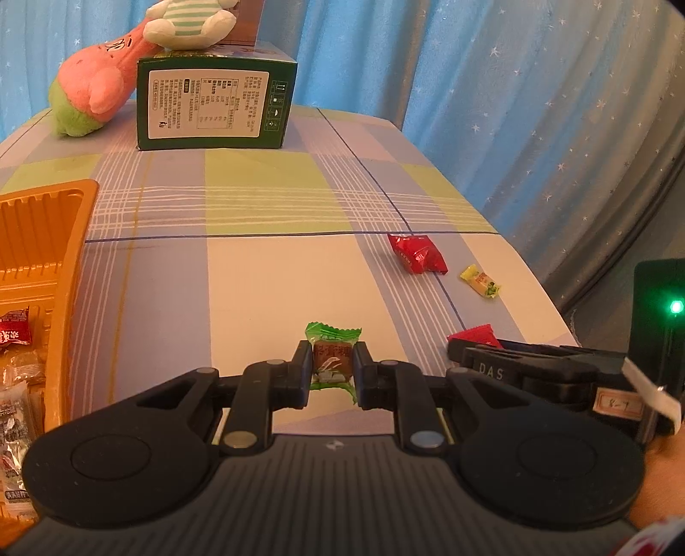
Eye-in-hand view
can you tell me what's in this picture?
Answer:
a black two-fingered gripper is at a small wrapped item on a checkered tablecloth, with more wrapped candies, an orange bin, a box and soft toys around, and blue starry curtains behind.
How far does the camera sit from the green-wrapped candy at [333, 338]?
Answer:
around 14.8 cm
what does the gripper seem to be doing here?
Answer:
it looks like it's picking up wrapped candies from the table, probably to put them in the bin.
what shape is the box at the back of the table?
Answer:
rectangular, like a block
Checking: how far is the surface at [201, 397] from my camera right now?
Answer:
around 7.6 cm
